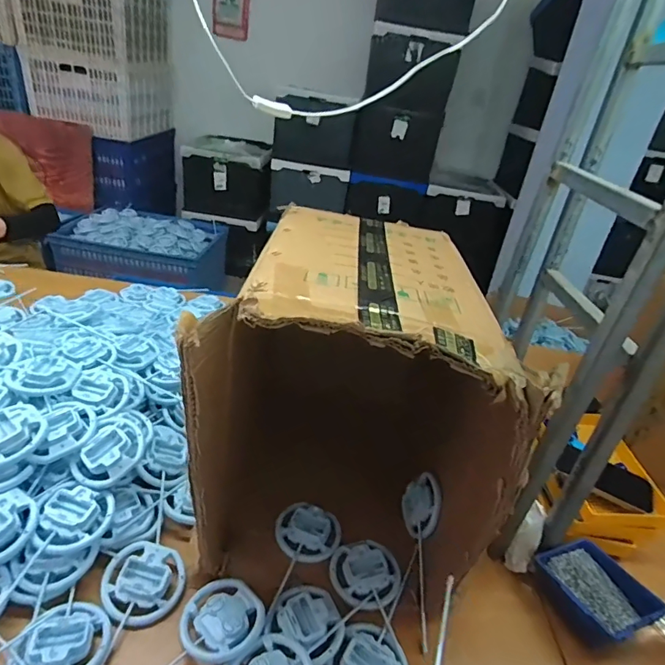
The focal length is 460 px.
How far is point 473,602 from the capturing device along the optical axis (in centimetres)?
75.6

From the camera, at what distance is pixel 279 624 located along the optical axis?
0.604 meters

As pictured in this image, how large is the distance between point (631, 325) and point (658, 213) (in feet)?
0.422

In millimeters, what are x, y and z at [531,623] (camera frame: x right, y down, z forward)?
(307, 449, 710)

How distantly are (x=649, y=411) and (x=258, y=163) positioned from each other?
2.407 metres

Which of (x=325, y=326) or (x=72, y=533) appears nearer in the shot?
(x=325, y=326)

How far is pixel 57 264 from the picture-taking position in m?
2.497

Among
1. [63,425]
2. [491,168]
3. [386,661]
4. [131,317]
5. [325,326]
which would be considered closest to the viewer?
[325,326]

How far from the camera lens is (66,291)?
149.8cm

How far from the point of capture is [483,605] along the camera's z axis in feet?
2.454

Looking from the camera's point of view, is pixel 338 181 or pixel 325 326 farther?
pixel 338 181

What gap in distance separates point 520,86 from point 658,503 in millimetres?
2048

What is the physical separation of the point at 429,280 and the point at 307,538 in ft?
1.422

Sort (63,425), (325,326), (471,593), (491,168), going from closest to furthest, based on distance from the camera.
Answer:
(325,326) < (63,425) < (471,593) < (491,168)

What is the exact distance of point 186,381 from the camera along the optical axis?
0.472 metres

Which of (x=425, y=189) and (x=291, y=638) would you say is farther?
(x=425, y=189)

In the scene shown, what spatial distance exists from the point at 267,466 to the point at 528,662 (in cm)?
58.0

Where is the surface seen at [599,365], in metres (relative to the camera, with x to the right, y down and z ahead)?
(0.330, 0.041, 0.568)

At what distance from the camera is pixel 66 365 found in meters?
0.767

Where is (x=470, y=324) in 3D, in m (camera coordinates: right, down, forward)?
(0.161, -0.009, 0.538)

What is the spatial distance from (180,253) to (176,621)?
6.908 ft

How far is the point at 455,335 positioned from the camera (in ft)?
1.657

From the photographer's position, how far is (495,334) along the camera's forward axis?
1.752ft
